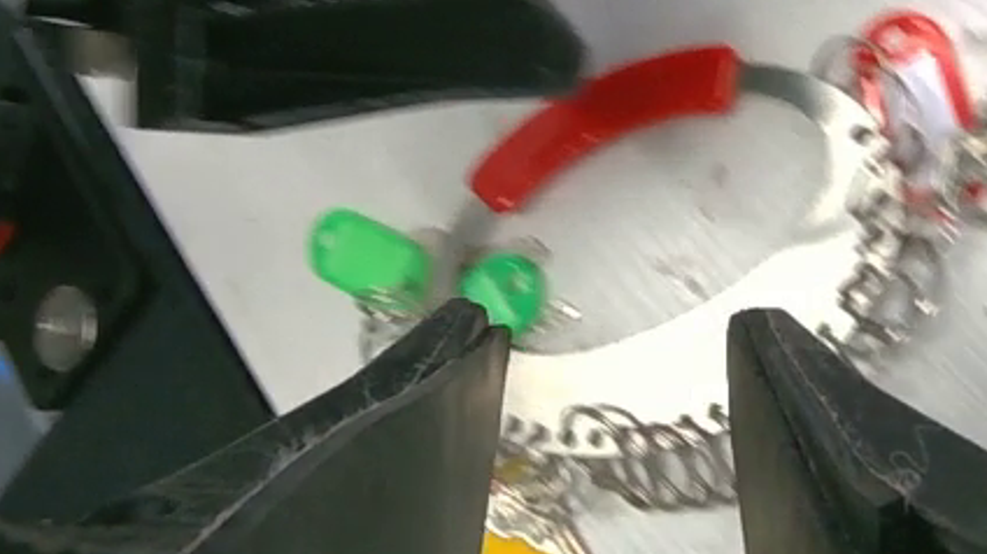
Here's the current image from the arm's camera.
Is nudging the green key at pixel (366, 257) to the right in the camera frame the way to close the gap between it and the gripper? yes
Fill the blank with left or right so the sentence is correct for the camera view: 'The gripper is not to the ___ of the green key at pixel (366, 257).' left
